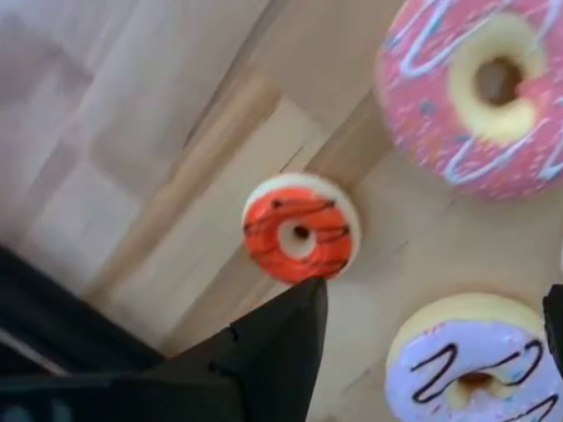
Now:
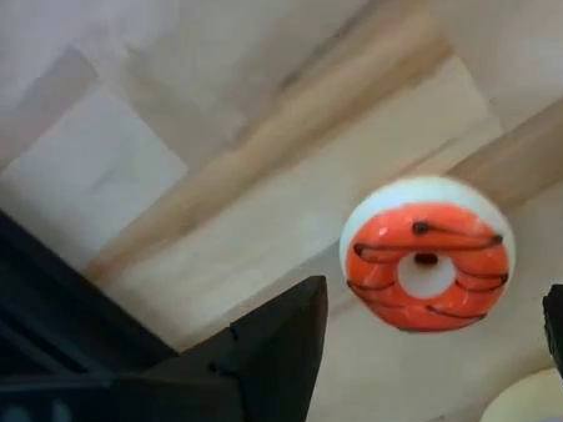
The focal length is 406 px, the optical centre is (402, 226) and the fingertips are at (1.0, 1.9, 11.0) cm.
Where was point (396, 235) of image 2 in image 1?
[264, 212]
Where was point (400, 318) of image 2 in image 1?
[285, 272]
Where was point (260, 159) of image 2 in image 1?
[185, 187]
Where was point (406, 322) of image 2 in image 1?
[290, 274]
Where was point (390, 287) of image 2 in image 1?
[273, 252]
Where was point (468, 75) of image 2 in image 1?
[295, 105]
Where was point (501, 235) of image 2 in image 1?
[333, 200]
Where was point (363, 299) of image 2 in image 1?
[260, 264]
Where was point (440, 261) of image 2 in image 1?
[310, 231]
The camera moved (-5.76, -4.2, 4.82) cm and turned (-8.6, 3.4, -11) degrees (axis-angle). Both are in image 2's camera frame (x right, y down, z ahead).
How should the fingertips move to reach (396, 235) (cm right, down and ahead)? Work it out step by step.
Match in image 1: (264, 212)
Lens distortion: small
With the camera's turn undone = (264, 212) rotated by (8.6, -3.4, 11) degrees = (245, 120)
Disparity in x = 245 - 396 = -151 px
Pixels from centre = 245 - 402 = -157 px
Depth = (focal length * move right - pixels from centre * move ahead) / disparity = (406 * (-5.76) - (-157) * 4.82) / (-151) = (-2338.56 - (-756.74)) / (-151) = -1581.82 / (-151) = 10.5 cm
Right of the camera = (x - centre x) * depth / focal length = (396 - 402) * 10.5 / 406 = -0.2 cm
Down from the camera = (y - centre y) * depth / focal length = (235 - 226) * 10.5 / 406 = 0.2 cm
From the fingertips = (right, down, depth) - fingertips = (-0.2, 0.2, 10.5) - (1.0, 1.9, 11.0) = (-1.2, -1.7, -0.5) cm
Would the fingertips close on that exact spot? maybe
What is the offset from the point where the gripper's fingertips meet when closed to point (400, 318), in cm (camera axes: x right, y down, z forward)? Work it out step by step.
Match in image 1: (285, 272)
Lens distortion: small
With the camera's turn undone = (285, 272) rotated by (8.6, -3.4, 11) degrees = (258, 186)
Disparity in x = 258 - 400 = -142 px
Pixels from centre = 258 - 402 = -144 px
Depth = (focal length * move right - pixels from centre * move ahead) / disparity = (406 * (-5.76) - (-144) * 4.82) / (-142) = (-2338.56 - (-694.08)) / (-142) = -1644.48 / (-142) = 11.6 cm
Right of the camera = (x - centre x) * depth / focal length = (400 - 402) * 11.6 / 406 = -0.1 cm
Down from the camera = (y - centre y) * depth / focal length = (318 - 226) * 11.6 / 406 = 2.6 cm
From the fingertips = (right, down, depth) - fingertips = (-0.1, 2.6, 11.6) - (1.0, 1.9, 11.0) = (-1.1, 0.7, 0.6) cm
Would the fingertips close on that exact spot? yes
